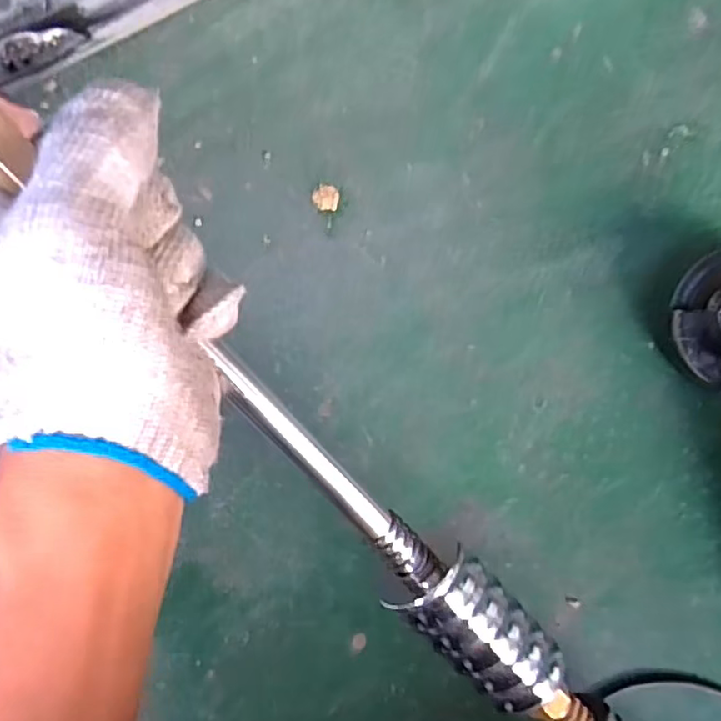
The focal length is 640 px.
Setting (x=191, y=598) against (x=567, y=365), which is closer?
(x=191, y=598)

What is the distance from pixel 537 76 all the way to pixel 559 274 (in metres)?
0.159

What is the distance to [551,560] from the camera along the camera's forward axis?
1.591 ft

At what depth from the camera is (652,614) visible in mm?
479

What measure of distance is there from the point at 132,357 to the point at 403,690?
380mm

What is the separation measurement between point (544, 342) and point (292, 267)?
0.668ft

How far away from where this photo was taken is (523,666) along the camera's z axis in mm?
299

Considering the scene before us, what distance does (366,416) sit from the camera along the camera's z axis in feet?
1.623

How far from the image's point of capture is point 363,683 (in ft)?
1.467

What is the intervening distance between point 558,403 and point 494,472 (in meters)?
0.072

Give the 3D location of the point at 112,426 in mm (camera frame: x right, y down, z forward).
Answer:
(-68, 19, 170)

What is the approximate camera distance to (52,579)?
6.39 inches

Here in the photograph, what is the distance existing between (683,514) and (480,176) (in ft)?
1.003

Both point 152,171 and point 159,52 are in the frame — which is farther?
point 159,52

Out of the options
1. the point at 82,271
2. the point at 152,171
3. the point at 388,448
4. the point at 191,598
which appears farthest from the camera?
the point at 388,448

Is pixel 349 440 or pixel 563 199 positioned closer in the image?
pixel 349 440

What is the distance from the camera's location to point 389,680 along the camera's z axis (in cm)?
44.8

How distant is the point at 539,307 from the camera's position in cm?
53.0

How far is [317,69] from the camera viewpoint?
1.814 feet

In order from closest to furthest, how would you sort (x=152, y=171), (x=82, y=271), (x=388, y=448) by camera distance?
(x=82, y=271) → (x=152, y=171) → (x=388, y=448)

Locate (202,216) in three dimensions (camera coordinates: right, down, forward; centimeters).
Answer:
(-12.5, -10.6, 51.8)

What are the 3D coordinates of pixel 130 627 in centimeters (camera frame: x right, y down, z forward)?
(-7.2, 8.4, 18.4)

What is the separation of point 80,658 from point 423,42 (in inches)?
20.83
